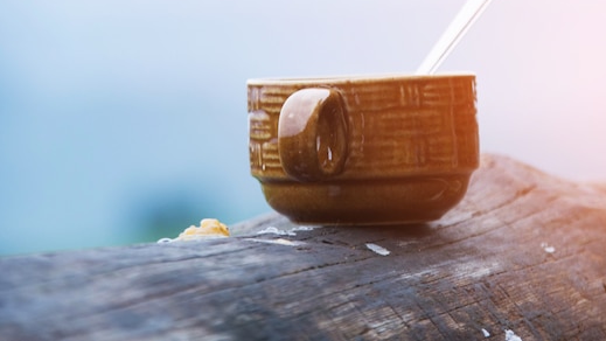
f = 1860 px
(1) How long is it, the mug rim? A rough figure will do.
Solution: Looks like 8 centimetres.
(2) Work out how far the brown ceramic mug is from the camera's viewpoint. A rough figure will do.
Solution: Roughly 67 centimetres.
